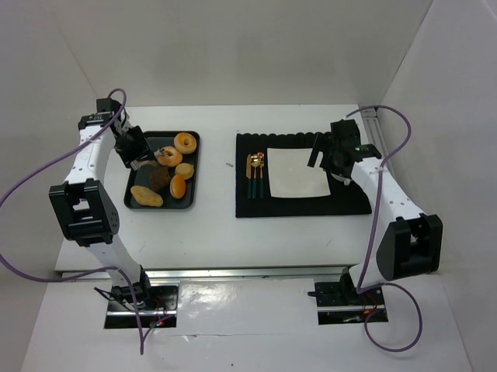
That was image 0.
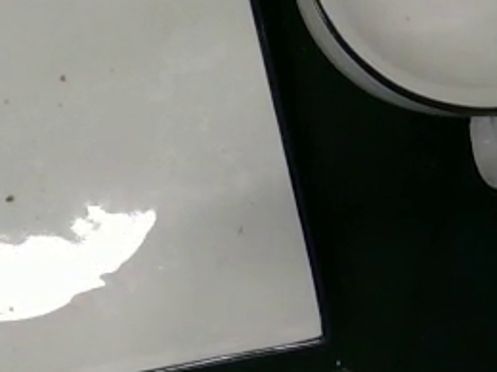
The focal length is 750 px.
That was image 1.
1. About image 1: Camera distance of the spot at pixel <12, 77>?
0.27 m
